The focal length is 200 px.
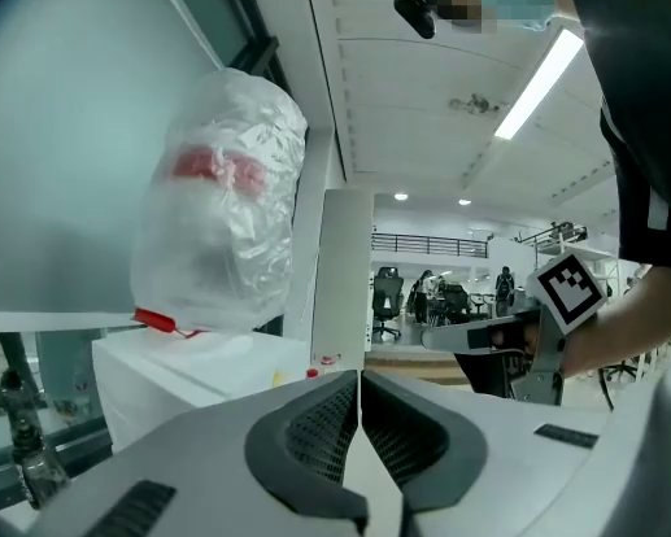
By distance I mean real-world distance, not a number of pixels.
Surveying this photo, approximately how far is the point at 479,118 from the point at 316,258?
228.8 cm

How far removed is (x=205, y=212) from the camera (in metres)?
0.219

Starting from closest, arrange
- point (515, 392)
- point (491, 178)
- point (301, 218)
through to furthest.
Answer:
point (515, 392), point (301, 218), point (491, 178)

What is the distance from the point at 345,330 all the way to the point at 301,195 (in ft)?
3.957

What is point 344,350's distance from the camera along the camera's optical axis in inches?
56.23

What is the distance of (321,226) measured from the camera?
162.0cm

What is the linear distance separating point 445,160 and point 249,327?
308.5cm

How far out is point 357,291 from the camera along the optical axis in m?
1.484

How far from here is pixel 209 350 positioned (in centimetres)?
23.5

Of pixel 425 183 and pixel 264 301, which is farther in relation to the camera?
pixel 425 183

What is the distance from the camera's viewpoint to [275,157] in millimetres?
307

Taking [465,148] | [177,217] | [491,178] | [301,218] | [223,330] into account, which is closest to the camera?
[177,217]

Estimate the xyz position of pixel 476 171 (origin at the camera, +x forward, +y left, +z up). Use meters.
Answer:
(2.222, -1.971, 1.412)

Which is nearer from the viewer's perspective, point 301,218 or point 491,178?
point 301,218

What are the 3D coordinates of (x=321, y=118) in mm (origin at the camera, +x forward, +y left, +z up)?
(1695, 170, 1485)

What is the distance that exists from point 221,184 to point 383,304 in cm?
308.6

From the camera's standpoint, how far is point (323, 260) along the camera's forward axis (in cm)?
157.0

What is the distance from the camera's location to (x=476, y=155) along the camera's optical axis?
6.701ft

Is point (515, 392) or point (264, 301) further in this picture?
point (264, 301)

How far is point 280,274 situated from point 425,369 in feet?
8.133

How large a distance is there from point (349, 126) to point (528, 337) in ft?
8.468

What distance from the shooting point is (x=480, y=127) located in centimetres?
160.1

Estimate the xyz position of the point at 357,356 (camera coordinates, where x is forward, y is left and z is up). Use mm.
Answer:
(1405, -160, -670)
